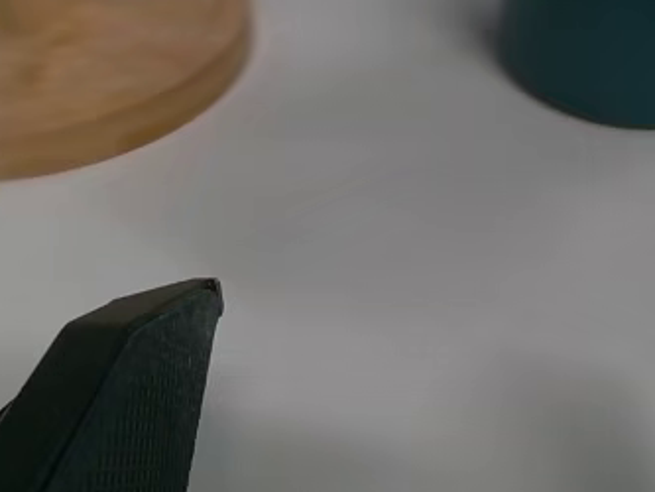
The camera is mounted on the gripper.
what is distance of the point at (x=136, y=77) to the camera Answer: I'd say 22.3 cm.
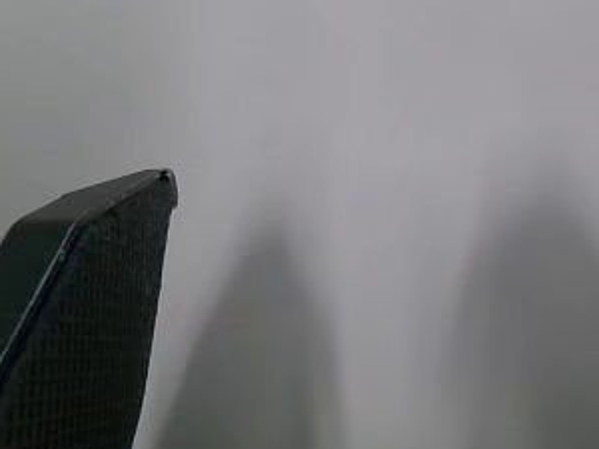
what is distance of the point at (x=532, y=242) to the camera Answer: I'd say 12.7 cm.
